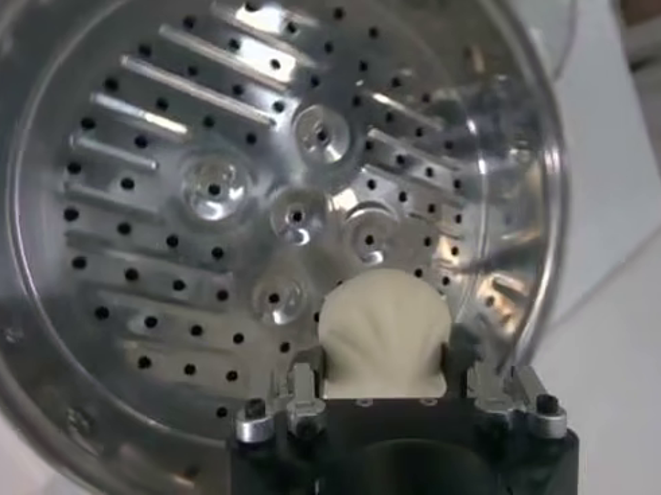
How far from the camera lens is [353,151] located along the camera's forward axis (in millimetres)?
284

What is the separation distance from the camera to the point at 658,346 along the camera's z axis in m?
0.455

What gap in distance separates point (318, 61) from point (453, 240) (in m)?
0.145

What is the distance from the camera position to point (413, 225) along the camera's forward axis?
29.8 cm

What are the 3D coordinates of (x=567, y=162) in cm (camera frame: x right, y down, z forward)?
(14.4, -5.2, 25.8)

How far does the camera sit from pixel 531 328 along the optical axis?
0.841 feet

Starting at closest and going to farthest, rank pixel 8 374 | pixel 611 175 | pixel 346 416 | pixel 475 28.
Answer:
pixel 346 416, pixel 8 374, pixel 475 28, pixel 611 175

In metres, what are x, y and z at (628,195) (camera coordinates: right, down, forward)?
(0.411, -0.072, 0.580)

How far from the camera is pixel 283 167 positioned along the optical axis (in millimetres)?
270

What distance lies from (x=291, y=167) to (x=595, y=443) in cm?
38.7

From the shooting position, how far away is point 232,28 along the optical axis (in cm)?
25.5

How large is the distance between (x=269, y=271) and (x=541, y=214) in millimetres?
172

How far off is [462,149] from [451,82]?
4.4 centimetres

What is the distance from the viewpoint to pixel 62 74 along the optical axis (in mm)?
217

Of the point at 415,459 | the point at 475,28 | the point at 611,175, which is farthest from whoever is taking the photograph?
the point at 611,175

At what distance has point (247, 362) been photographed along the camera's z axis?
0.891ft

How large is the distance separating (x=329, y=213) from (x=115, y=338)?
138mm

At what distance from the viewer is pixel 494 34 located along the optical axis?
244 mm

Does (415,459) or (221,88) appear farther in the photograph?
(221,88)

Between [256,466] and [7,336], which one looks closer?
[256,466]

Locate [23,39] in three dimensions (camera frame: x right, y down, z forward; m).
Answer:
(-0.122, -0.083, 0.187)

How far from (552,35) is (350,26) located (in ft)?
1.226
